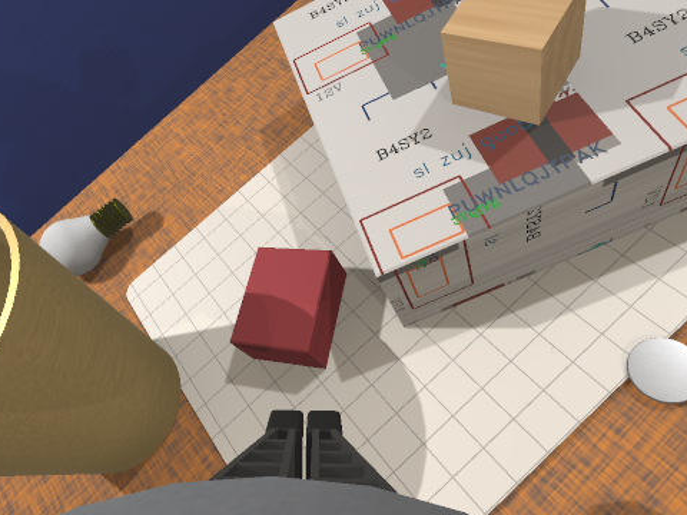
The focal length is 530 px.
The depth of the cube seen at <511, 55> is 17.4 centimeters.
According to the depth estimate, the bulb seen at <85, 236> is 28.6 centimeters from the camera.
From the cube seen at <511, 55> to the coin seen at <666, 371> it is 12.5 centimeters.
